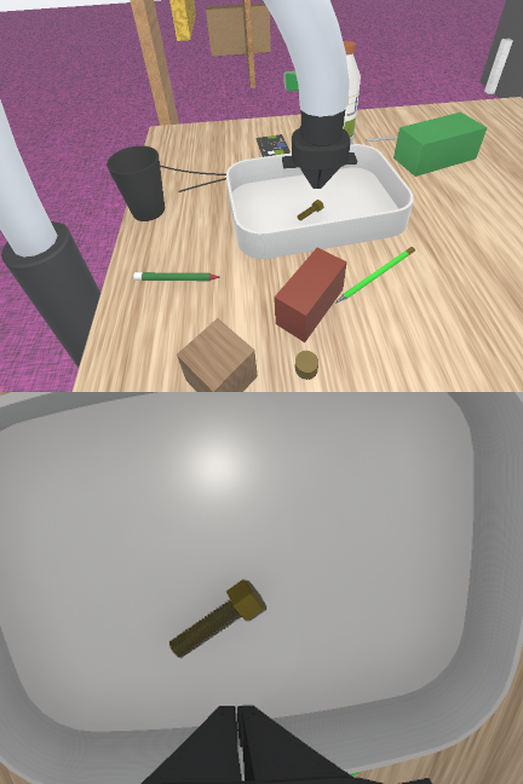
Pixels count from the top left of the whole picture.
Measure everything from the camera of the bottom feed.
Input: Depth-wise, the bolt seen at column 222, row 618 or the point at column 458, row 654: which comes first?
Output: the bolt seen at column 222, row 618
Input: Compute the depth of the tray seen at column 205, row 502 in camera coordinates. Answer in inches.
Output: 6.4 inches
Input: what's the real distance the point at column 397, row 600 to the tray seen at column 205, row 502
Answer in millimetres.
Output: 104 millimetres
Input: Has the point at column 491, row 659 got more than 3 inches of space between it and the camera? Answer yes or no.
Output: yes
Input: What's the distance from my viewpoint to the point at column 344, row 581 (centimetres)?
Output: 18.3 centimetres
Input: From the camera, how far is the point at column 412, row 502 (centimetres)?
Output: 17.3 centimetres
